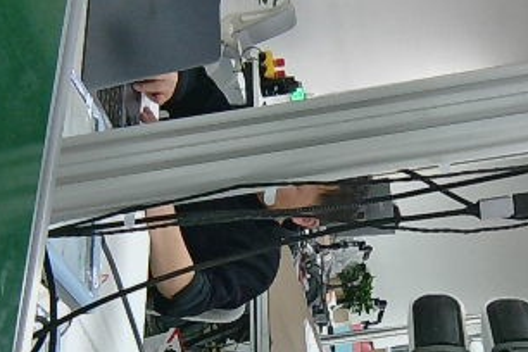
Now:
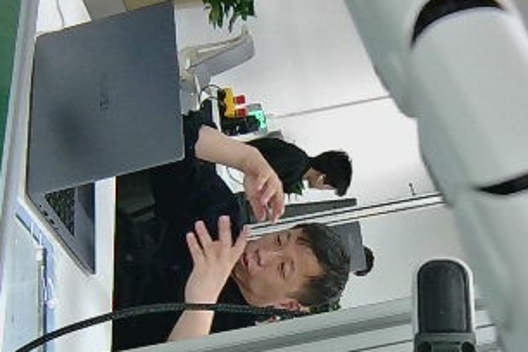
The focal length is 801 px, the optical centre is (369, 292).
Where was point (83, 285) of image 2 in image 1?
hidden
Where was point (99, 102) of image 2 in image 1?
[148, 13]
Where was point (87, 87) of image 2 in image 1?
[138, 0]
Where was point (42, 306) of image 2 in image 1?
hidden
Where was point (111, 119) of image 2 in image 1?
[158, 27]
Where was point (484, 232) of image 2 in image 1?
moved
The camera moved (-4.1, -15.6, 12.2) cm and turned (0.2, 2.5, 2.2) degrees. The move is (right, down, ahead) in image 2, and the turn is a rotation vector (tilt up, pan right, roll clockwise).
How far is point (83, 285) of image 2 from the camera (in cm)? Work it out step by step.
Match in image 1: hidden, so can't triangulate
Estimated depth ≈ 119.8 cm
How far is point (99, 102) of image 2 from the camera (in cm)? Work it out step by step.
Match in image 1: (148, 13)
Lens distortion: small
Corrected for the turn = (148, 13) rotated by (-0.2, -2.5, -2.2) degrees = (100, 22)
Parallax in y = 22 − 102 = -80 px
Pixels from centre = 22 − 292 = -270 px
Depth = (focal length × move down − pixels from centre × move ahead) ÷ parallax = (801 × (-15.6) − (-270) × 12.2) ÷ (-80) = (-12495.6 − (-3294)) ÷ (-80) = -9201.6 ÷ (-80) = 115.0 cm
